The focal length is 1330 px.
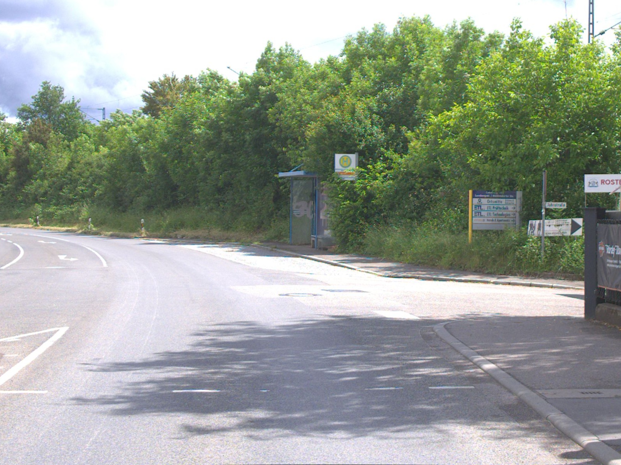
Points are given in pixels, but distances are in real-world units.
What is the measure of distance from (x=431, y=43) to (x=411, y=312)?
30.8 m

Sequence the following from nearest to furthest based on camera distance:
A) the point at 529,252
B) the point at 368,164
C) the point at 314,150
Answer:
1. the point at 529,252
2. the point at 368,164
3. the point at 314,150

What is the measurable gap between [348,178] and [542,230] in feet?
39.8

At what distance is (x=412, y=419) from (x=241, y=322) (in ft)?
27.3

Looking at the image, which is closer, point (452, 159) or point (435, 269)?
point (435, 269)

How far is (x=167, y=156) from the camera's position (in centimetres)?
7916

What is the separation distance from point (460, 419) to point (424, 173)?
113 feet

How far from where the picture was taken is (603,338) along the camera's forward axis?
577 inches

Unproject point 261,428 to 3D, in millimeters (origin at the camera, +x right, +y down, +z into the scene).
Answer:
(-340, 1348, 9210)

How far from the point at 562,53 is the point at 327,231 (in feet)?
53.5

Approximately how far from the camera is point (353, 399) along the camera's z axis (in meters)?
10.5

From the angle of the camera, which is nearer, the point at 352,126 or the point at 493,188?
the point at 493,188

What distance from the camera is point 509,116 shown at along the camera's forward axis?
1420 inches

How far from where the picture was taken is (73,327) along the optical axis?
56.2 feet

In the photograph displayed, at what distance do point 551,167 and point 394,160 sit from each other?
12.0 metres

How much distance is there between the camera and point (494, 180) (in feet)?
122

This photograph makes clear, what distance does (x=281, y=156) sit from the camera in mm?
61976

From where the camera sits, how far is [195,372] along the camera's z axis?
12.2m

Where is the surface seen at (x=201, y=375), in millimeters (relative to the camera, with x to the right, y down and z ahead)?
(-979, 1283, 11976)

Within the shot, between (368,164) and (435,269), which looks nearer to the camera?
(435,269)

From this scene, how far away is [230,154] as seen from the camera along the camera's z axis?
6362 cm

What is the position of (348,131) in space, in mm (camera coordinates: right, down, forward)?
(1332, -3469, 46094)

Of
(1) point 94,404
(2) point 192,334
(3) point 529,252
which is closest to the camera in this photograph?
(1) point 94,404
